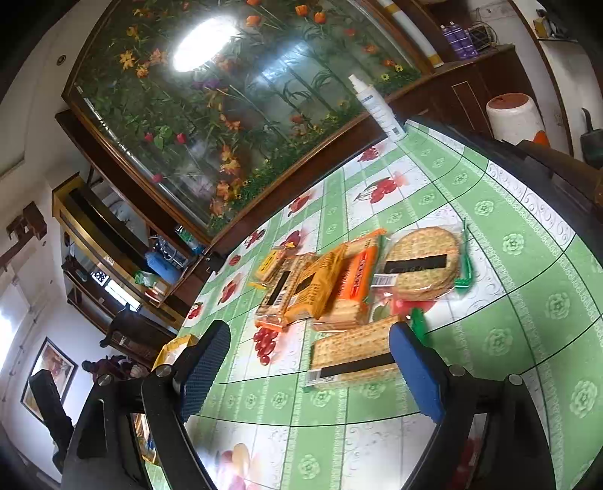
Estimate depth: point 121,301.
It's roughly 295.5 cm from the lens.
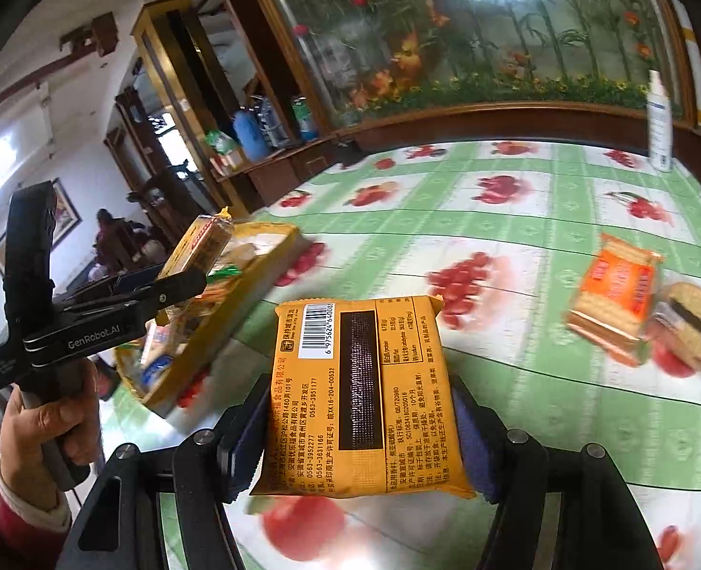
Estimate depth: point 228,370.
It's roughly 26.2 cm from the lens.
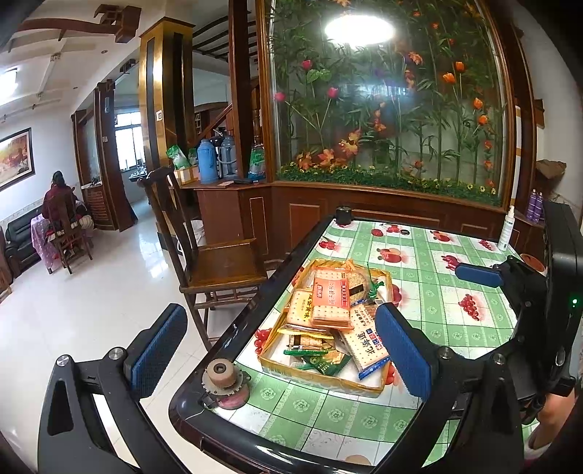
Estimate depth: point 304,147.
It's roughly 148.3 cm from the lens.
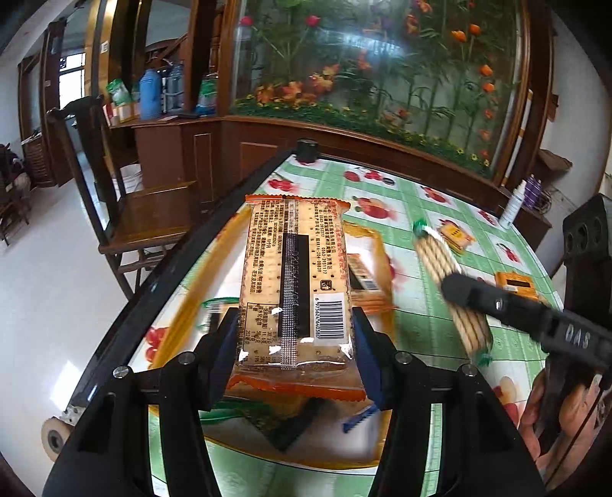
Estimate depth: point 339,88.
It's roughly 104.4 cm from the lens.
